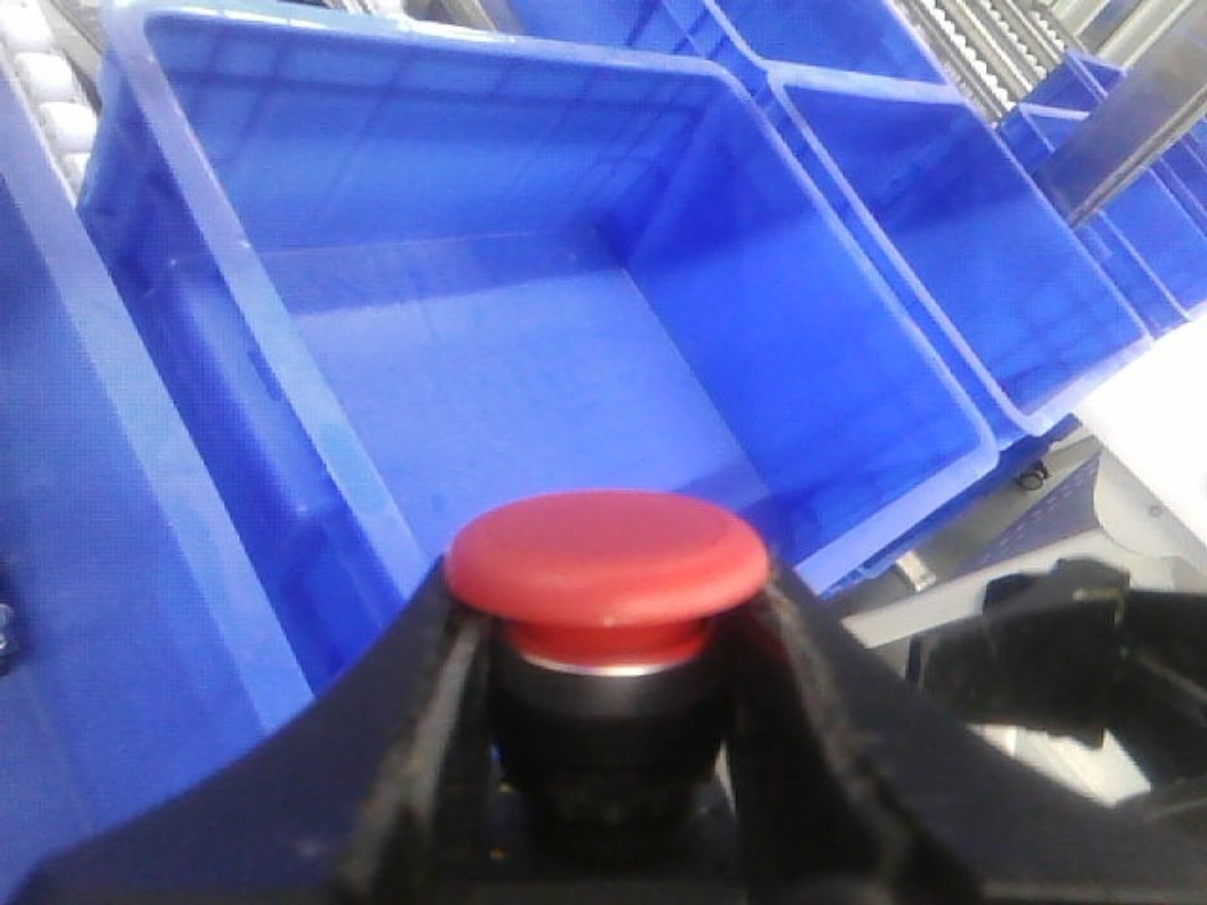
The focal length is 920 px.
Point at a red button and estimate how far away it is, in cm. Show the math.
Position in the image: (600, 575)
Edges: (447, 577), (766, 577)
Size in the image = 766 - 447 = 319 px
Physical size ~ 3.1 cm
Distance from the camera = focal length * physical size / size in the image = 920 * 3.1 / 319 = 8.9 cm
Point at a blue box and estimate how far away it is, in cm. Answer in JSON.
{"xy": [153, 670], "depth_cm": 28.3}
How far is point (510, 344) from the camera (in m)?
0.611
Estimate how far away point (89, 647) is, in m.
0.312
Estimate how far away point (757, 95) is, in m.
0.693
